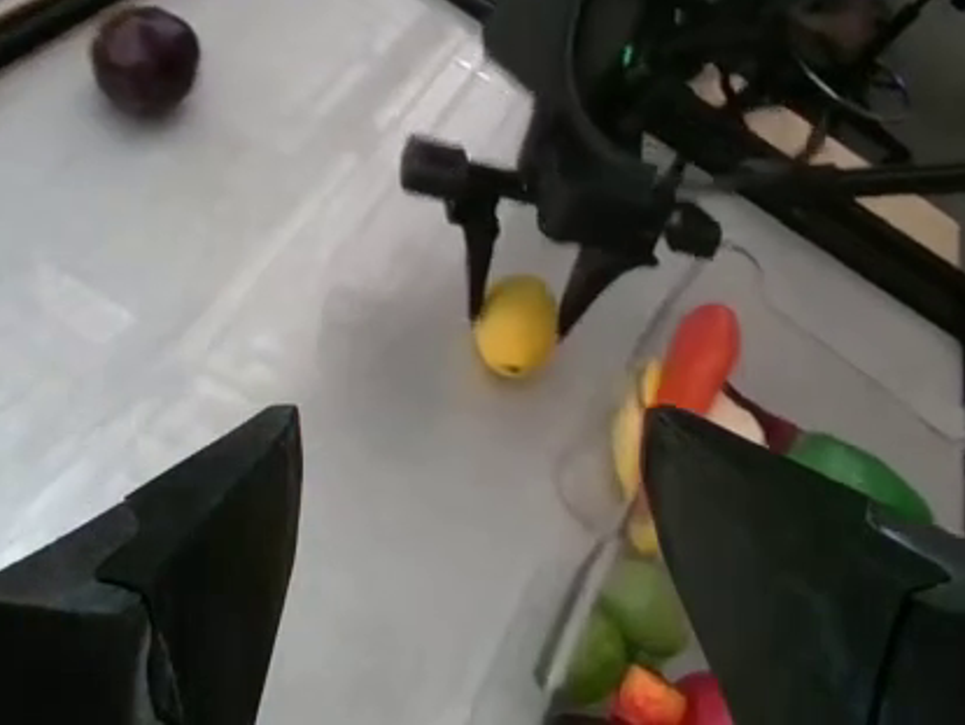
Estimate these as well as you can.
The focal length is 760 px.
Q: To close the sideways distance to the purple fruit near (145, 47), should the arm shift right or left as seen by the wrist camera?
A: left
Q: To wedge a folded napkin into the gap between the carrot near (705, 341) and the purple fruit near (145, 47), which side of the purple fruit near (145, 47) should it go against, from the camera's view: left or right?
A: right
Q: On which side should I place a label so it stays clear of the carrot, left or right?
A: left
